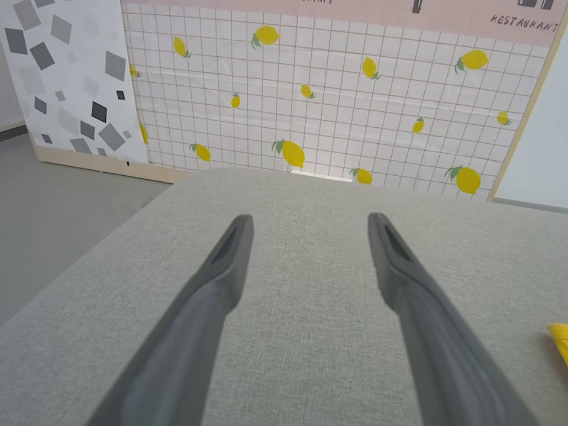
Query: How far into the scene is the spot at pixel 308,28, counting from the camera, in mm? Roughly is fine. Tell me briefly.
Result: I'd say 776 millimeters.
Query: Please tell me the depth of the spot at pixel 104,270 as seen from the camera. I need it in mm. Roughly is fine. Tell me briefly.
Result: I'd estimate 294 millimeters.
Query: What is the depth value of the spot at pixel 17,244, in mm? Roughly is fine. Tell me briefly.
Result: Maybe 873 millimeters.
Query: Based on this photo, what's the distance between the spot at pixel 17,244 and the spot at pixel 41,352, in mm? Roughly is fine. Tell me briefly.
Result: 896 millimeters or so.
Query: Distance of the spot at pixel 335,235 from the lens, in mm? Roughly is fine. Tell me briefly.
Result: The depth is 334 millimeters.
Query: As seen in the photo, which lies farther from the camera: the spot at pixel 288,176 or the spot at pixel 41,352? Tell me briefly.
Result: Probably the spot at pixel 288,176.
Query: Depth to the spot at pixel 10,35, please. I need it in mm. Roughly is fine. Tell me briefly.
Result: Looks like 964 millimeters.
